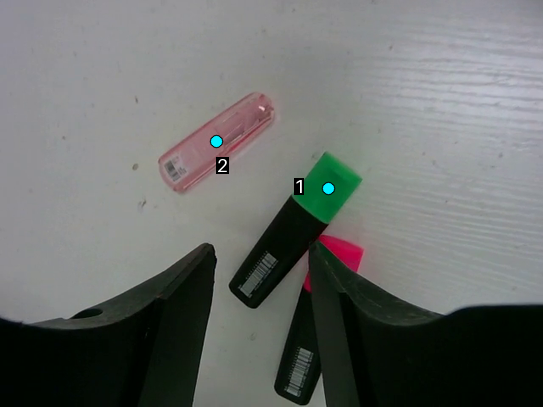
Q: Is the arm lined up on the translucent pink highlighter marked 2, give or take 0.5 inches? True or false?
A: false
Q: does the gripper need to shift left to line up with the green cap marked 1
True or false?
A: false
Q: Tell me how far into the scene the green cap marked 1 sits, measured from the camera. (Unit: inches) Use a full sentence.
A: The distance between the lens and the green cap marked 1 is 7.1 inches.
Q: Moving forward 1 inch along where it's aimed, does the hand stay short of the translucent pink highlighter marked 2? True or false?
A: true
